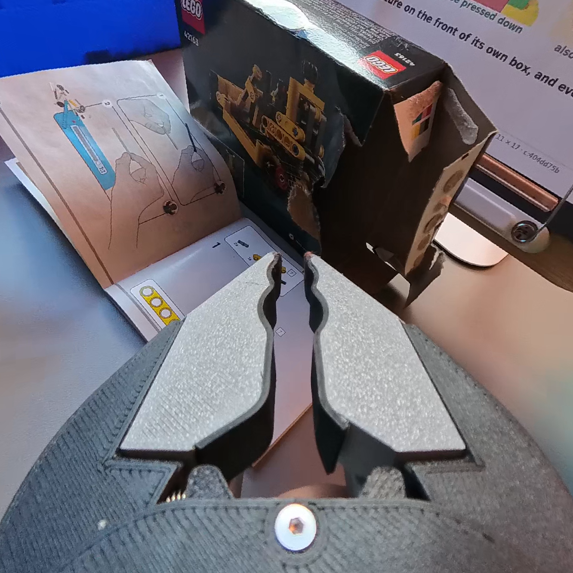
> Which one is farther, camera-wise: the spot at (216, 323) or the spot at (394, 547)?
spot at (216, 323)
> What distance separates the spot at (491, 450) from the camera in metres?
0.063
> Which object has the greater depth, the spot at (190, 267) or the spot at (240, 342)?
spot at (190, 267)
